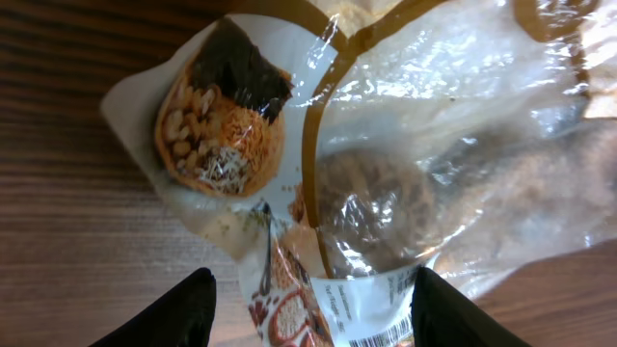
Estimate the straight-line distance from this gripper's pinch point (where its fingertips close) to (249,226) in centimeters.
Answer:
2.6

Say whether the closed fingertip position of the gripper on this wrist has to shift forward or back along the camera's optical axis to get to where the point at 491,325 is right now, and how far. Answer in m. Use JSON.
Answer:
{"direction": "back", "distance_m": 0.039}

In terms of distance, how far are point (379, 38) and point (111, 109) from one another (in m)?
0.07

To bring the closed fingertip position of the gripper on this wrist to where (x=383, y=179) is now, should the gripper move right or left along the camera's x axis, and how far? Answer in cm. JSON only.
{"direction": "right", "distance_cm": 2.6}

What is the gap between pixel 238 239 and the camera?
0.09m

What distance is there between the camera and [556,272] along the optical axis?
0.17m

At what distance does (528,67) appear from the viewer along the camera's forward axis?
10.1 centimetres

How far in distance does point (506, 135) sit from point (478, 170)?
16 mm

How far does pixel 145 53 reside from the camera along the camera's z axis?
0.08m

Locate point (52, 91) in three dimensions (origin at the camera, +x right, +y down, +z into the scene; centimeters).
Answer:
(-6.3, -2.0, 7.6)

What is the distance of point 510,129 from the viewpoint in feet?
0.37

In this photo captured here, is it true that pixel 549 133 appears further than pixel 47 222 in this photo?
Yes

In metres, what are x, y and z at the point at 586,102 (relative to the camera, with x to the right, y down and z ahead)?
(0.102, -0.026, 0.114)

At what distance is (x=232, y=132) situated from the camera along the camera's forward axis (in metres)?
0.08

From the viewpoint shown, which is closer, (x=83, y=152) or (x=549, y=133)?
(x=83, y=152)

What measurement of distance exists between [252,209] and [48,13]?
0.212ft

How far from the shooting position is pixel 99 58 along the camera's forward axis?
75 millimetres

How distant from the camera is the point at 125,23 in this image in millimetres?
72

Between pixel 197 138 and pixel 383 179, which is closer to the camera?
pixel 197 138

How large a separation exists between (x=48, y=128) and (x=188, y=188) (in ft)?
0.13

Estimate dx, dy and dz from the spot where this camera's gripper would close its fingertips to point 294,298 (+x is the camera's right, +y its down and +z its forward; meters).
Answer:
(-0.003, 0.003, -0.003)

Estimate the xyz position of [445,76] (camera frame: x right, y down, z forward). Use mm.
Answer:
(42, -30, 96)

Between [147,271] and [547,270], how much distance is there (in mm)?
195

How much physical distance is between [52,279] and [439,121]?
13.8 cm

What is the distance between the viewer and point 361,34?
0.08 m
